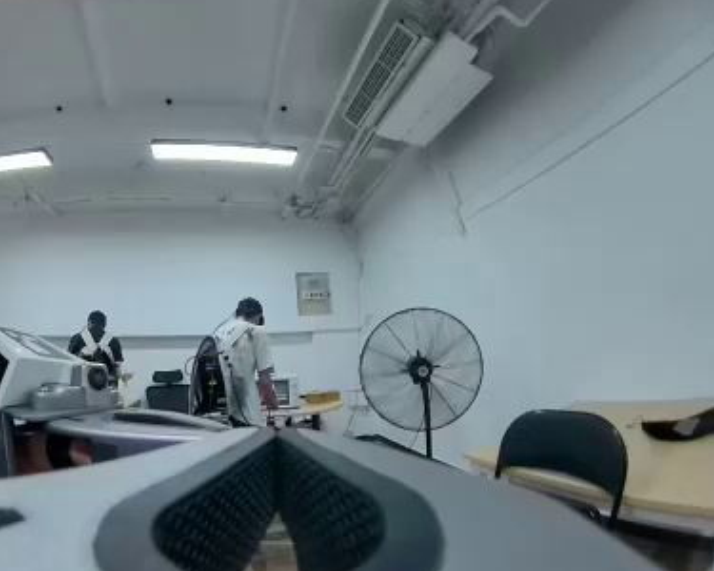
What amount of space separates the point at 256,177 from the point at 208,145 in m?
1.338

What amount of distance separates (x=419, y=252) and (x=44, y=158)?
3.737 metres

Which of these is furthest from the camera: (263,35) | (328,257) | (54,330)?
(328,257)

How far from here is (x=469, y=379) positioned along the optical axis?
6.119 ft

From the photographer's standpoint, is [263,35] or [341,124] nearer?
[263,35]

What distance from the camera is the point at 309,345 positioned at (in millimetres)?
3727

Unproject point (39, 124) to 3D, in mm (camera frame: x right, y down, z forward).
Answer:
(-2972, -1698, 1492)

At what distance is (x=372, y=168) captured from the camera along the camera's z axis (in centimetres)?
350.5

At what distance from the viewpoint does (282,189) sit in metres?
3.537

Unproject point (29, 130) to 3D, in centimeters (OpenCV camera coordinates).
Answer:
(-309.3, -165.8, 145.2)

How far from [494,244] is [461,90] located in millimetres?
1203

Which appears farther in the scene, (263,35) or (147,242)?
(147,242)

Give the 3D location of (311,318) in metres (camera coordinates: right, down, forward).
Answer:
(-0.600, 0.447, 3.783)

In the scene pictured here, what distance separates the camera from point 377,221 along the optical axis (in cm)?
380.9

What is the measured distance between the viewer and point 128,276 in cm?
273.9

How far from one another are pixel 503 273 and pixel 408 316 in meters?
0.885

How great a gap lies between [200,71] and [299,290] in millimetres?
2767

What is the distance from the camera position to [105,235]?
8.785 ft

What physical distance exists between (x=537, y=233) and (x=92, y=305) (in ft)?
14.487

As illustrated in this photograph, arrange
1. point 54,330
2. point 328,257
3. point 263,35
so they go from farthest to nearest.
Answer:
point 328,257 → point 54,330 → point 263,35

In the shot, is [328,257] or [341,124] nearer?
[341,124]

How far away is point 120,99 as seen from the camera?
1.800 meters

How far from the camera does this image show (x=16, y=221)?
2040mm
